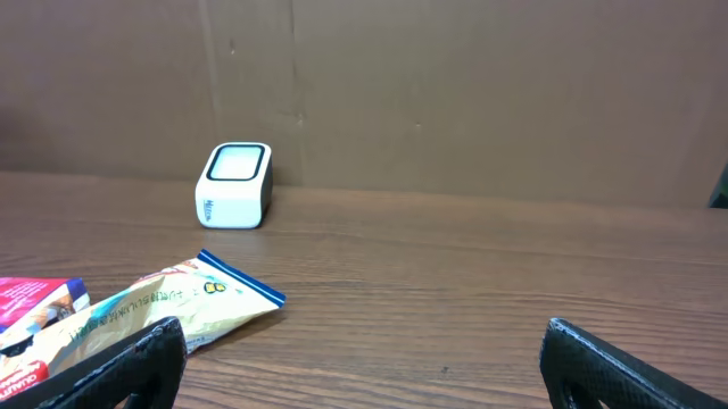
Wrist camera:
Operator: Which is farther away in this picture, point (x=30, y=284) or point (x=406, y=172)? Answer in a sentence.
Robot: It would be point (x=406, y=172).
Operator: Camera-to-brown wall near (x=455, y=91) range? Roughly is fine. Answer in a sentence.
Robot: The camera is 22 inches from the brown wall near (x=455, y=91).
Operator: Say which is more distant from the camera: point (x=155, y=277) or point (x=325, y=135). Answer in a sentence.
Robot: That's point (x=325, y=135).
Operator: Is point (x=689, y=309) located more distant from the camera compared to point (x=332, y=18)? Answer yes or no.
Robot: no
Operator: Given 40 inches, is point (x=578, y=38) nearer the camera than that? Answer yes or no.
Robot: yes
